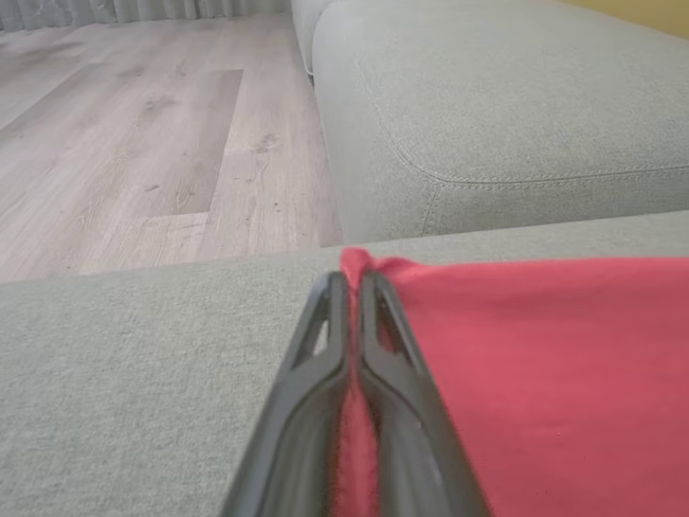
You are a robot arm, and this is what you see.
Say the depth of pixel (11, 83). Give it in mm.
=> ~2061 millimetres
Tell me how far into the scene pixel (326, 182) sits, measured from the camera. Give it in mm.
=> ~1188 millimetres
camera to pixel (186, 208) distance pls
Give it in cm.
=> ~112 centimetres
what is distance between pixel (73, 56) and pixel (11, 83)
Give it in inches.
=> ~17 inches
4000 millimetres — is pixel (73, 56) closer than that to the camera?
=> yes
